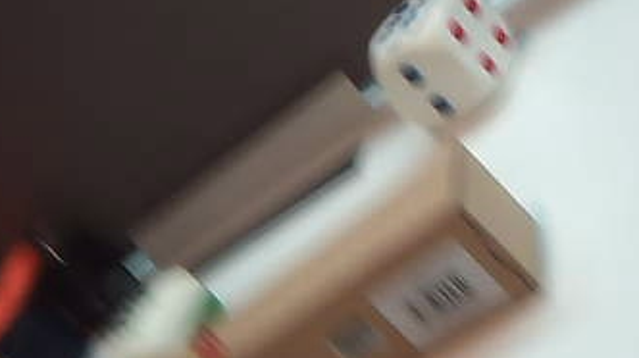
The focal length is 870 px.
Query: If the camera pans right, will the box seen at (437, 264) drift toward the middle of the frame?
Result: yes
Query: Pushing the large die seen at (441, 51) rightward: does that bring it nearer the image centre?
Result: no
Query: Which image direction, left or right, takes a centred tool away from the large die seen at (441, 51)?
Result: left
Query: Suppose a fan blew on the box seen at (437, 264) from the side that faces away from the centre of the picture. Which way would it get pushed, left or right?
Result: left
